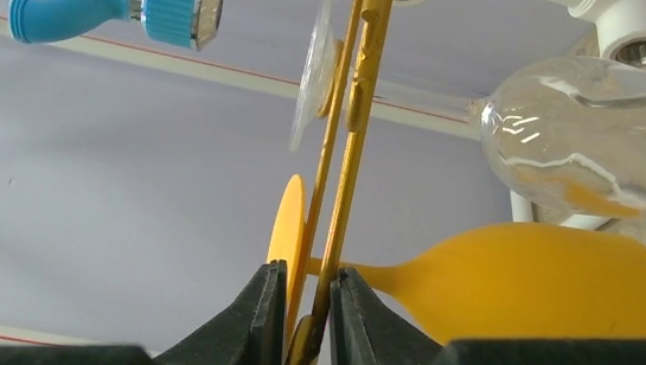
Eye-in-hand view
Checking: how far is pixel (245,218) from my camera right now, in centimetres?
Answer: Estimated at 70.6 centimetres.
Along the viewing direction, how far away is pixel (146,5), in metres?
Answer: Pixel (146,5) sits about 0.223 metres away.
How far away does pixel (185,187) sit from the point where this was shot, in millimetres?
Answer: About 705 millimetres from the camera.
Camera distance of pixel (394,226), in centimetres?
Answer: Estimated at 73.5 centimetres.
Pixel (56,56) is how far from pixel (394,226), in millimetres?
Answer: It's about 545 millimetres.
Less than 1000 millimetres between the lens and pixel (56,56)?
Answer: yes
